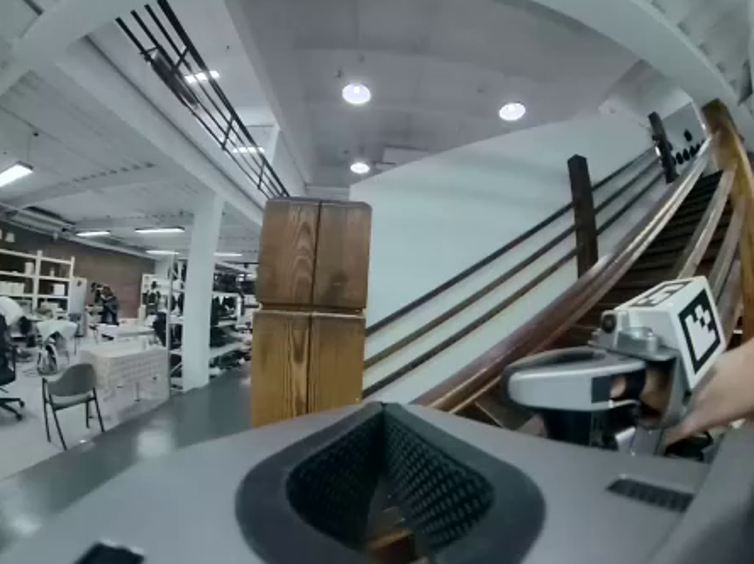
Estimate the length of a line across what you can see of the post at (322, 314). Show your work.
True size ≈ 13.9 cm
Endpoints: (260, 311), (365, 317)
Apparent size = √((365 − 260)² + (317 − 311)²) = 105 px
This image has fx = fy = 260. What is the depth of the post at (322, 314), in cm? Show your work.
Depth = focal length × true size / apparent size = 260 × 13.9 / 105 = 34.4 cm
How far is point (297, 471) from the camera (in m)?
0.061
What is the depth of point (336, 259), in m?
0.334
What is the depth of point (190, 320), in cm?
253.1
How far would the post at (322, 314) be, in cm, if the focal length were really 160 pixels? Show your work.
Depth = focal length × true size / apparent size = 160 × 13.9 / 105 = 21.2 cm
